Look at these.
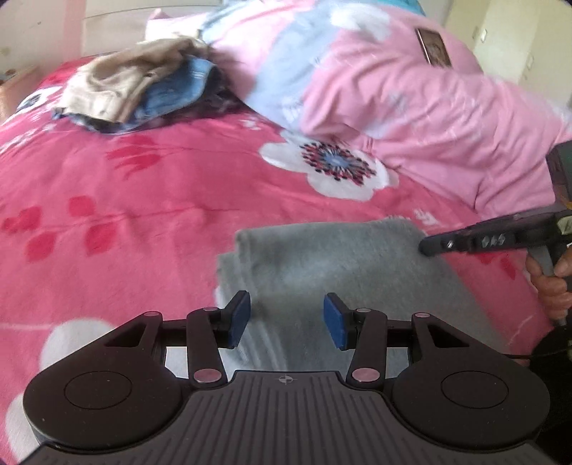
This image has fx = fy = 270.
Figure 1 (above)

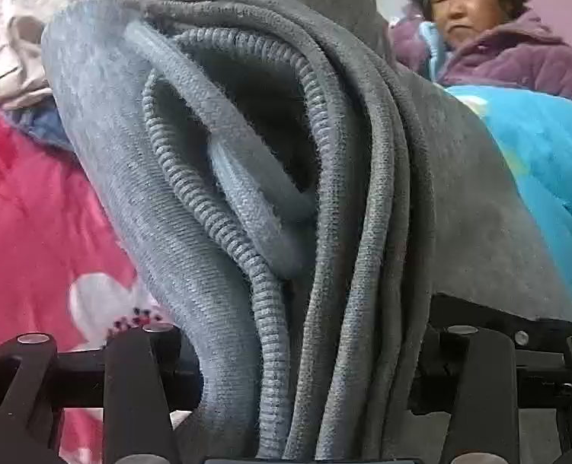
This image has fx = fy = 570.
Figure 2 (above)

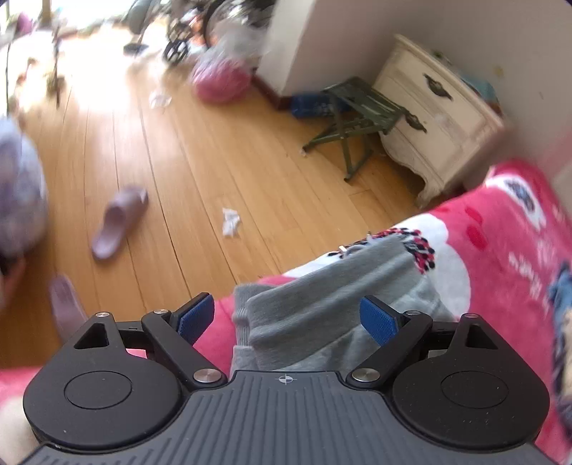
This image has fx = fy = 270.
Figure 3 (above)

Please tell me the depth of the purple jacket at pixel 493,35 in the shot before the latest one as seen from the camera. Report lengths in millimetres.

~932 mm.

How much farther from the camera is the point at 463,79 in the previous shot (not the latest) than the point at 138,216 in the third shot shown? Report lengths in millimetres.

260 mm.

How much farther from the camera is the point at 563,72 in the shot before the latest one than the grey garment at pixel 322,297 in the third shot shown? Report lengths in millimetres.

741 mm.

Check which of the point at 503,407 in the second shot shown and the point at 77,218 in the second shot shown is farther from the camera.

The point at 77,218 in the second shot shown.

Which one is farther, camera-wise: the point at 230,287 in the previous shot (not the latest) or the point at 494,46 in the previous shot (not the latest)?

The point at 494,46 in the previous shot (not the latest).

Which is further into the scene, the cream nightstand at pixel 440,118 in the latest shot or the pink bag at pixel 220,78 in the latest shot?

The pink bag.

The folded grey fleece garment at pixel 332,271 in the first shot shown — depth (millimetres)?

~186 mm.

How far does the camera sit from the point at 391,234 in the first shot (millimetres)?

~227 mm.

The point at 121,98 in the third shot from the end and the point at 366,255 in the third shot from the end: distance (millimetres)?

~426 mm.

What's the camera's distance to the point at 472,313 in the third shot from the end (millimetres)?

~204 mm.

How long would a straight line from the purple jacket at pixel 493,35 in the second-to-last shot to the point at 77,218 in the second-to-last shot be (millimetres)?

~753 mm.

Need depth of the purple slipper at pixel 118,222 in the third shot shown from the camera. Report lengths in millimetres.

~627 mm.

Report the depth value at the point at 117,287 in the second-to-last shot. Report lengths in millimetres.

~684 mm.

